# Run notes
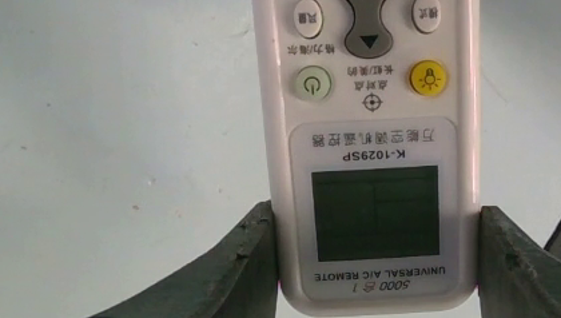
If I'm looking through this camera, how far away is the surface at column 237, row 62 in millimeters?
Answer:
271
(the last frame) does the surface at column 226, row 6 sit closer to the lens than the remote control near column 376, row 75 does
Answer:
No.
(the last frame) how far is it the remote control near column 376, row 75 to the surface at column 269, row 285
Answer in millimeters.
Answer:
52
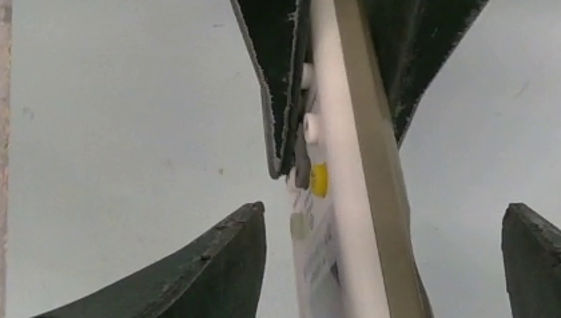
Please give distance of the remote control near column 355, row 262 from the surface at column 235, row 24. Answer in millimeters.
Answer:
326
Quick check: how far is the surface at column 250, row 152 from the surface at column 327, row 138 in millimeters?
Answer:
288
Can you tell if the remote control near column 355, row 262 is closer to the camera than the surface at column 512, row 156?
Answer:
Yes.
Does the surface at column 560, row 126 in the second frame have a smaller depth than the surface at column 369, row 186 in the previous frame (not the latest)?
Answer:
No.
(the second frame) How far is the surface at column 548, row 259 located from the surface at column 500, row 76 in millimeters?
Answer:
235
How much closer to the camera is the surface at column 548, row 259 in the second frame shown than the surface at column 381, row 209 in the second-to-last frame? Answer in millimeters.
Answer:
32
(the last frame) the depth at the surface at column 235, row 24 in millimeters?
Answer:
418
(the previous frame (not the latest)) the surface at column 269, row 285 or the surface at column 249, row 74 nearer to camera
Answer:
surface at column 269, row 285
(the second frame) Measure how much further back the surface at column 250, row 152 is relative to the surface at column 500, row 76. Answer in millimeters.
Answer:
109
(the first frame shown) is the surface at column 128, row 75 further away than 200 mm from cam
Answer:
Yes.
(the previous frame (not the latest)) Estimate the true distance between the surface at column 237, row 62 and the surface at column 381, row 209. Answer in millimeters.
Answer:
157
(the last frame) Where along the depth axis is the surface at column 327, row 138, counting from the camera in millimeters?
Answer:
133
